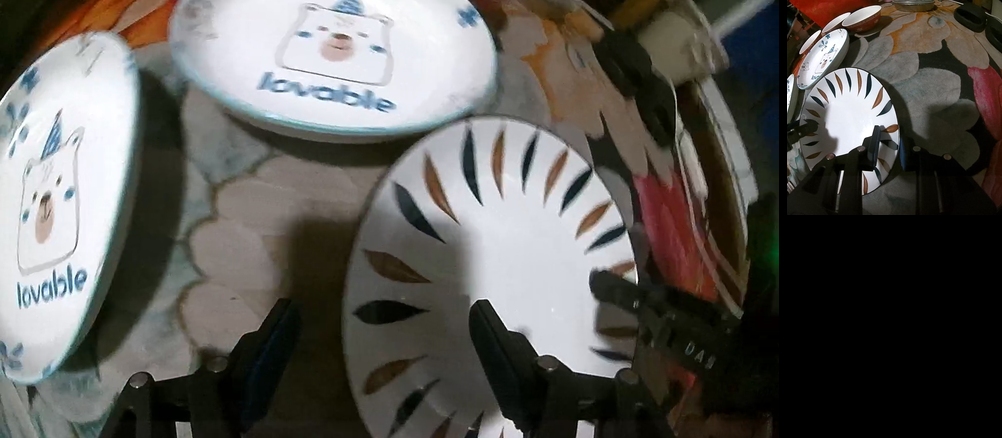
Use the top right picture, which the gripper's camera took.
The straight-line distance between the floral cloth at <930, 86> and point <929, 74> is 20 millimetres.
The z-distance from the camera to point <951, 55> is 142 millimetres.
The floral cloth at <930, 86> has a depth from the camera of 137 millimetres.
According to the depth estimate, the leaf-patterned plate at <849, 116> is 148 millimetres from the camera.
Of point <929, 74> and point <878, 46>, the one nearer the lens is point <929, 74>.
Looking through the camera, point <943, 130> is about 120 millimetres away.
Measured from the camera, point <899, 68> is 154 millimetres away.
